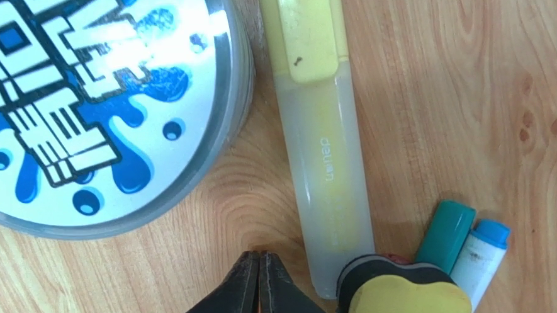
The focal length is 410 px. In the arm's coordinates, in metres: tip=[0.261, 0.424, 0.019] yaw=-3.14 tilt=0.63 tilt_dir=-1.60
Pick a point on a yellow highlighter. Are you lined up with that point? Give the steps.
Yellow highlighter: pixel (302, 12)
Where the gripper would land if lowered vertically: (257, 259)
Error right in the image ≈ 0.014 m
Error up in the image ≈ 0.080 m
Image right, in the arm's axes = (cos(yaw), sin(yaw)) = (cos(-3.14), sin(-3.14)) = (-1.000, -0.002)
Image up, in the arm's axes = (-sin(yaw), cos(yaw)) = (0.002, -1.000)
Move = error right × image right + error up × image up = 0.014 × (-1.000, -0.002) + 0.080 × (0.002, -1.000) = (-0.014, -0.080) m
Goal = tip + move = (0.261, 0.424) + (-0.014, -0.080) = (0.247, 0.344) m
Distance to move = √((-0.014)² + (-0.080)²) = 0.081 m
Lined up (within 0.02 m)? 0.081 ≥ 0.02, so no
